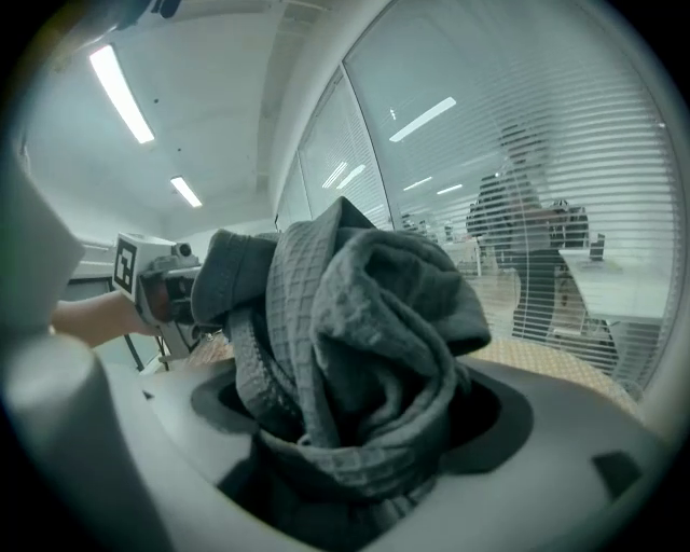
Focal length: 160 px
The distance from the surface at (430,224) to the surface at (261,216) is 4.19 m.
The surface at (366,176) sits 0.84 m from the camera.
Looking through the camera, the surface at (430,224) is about 0.63 m away.
The surface at (261,216) lies at roughly 3.73 m from the camera.
